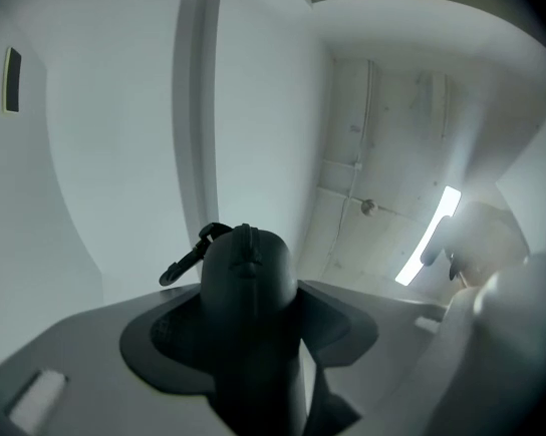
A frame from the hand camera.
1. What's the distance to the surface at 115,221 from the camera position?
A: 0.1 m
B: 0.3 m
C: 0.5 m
C
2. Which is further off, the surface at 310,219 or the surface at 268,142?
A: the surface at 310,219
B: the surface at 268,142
A
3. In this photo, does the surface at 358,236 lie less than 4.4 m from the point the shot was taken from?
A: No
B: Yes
B
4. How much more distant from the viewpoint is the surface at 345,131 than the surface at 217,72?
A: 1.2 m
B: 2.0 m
A
